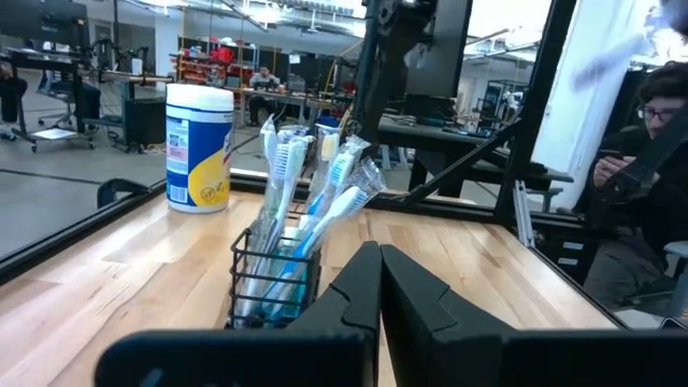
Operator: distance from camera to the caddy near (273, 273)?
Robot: Roughly 38.3 centimetres
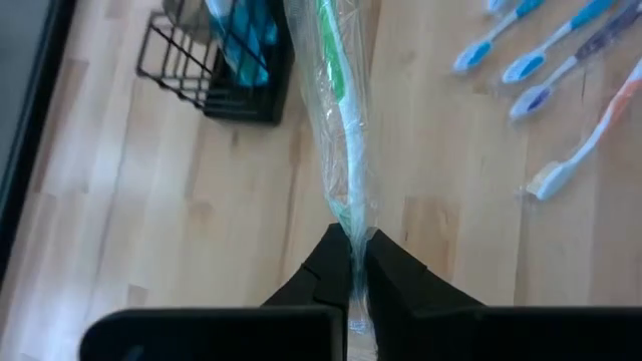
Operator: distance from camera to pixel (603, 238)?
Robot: Roughly 24.1 centimetres
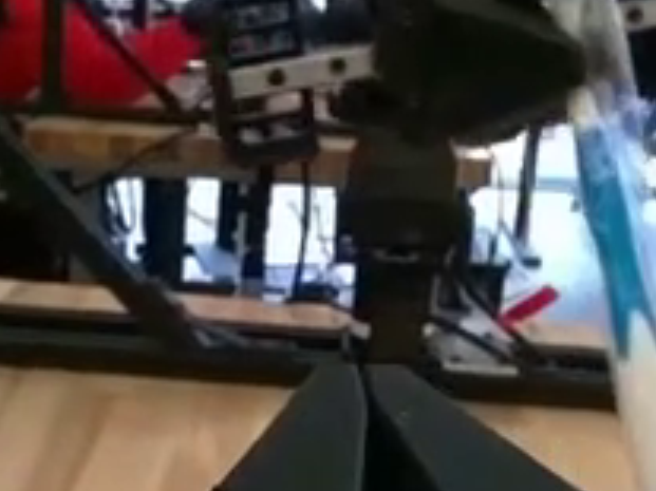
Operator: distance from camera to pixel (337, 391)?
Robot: Roughly 9.7 centimetres
